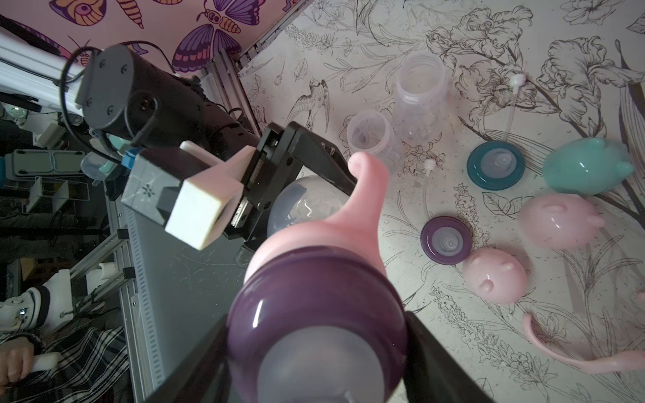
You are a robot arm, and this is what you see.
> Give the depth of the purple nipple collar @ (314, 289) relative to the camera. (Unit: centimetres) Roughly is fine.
7 centimetres
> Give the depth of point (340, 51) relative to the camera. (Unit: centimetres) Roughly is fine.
47 centimetres
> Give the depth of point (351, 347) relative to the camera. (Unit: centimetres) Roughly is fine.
7 centimetres
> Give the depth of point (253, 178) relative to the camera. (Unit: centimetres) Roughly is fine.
18 centimetres
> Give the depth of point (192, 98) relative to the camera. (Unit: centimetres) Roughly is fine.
18 centimetres
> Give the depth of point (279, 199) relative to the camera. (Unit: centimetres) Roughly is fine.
18 centimetres
